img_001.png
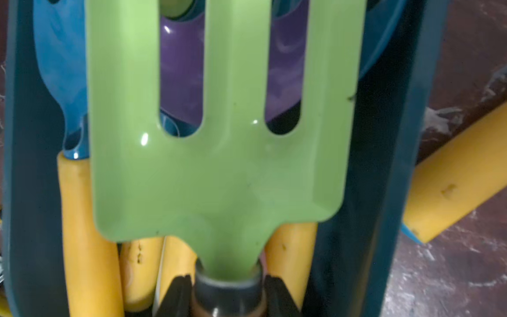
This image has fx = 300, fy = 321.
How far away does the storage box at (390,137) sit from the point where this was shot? 0.098 meters
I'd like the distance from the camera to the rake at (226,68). 0.071 meters
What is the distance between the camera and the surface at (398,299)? 0.169 meters
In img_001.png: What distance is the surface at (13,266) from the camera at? 0.144 meters
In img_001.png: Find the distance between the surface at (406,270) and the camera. 0.165 meters
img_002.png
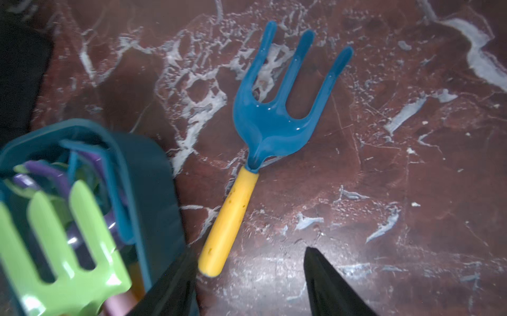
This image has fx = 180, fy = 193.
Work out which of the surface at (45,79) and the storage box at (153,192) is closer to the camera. The storage box at (153,192)
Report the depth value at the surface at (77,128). 0.139 meters
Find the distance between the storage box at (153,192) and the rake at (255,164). 0.090 meters
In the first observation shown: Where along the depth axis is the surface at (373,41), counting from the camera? 0.089 meters
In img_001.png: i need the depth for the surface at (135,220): 0.073 meters
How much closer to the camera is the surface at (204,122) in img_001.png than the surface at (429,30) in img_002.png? 0.061 meters
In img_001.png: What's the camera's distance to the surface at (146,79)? 0.066 meters
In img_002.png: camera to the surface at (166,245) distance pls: 0.155 meters
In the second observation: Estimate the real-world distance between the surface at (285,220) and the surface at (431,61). 0.164 meters
